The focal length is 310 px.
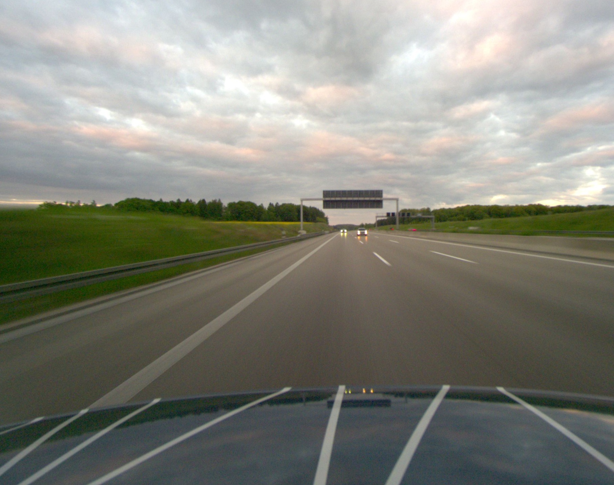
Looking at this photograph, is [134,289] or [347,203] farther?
[347,203]

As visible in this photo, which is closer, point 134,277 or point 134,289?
point 134,277

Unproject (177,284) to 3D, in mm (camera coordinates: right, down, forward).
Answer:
(-4072, 1335, 10632)

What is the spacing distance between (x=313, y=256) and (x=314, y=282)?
8.94m

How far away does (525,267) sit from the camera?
10.8 meters

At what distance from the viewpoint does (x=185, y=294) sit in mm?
8953

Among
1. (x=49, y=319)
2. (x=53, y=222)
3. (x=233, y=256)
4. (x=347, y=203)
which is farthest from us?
(x=347, y=203)

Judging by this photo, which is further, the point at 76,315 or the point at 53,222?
the point at 53,222

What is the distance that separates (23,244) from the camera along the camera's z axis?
401 inches

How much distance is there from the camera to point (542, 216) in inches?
2027

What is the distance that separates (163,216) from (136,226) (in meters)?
3.71

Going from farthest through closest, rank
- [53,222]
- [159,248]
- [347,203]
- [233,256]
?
[347,203], [233,256], [159,248], [53,222]

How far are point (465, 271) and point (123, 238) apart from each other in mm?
14148

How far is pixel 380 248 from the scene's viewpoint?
2340cm

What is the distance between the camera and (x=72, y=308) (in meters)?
7.57

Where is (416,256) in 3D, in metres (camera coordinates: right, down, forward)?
(6.00, 0.77, 16.00)

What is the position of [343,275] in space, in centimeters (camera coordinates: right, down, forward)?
(139, 115, 1093)

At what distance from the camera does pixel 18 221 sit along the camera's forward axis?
11264 millimetres

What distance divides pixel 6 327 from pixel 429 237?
35.9m

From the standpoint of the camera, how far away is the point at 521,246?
16.5m

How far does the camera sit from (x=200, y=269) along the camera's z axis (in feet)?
44.0

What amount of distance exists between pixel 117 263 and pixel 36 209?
4797 millimetres

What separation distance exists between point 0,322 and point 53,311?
75.4 inches
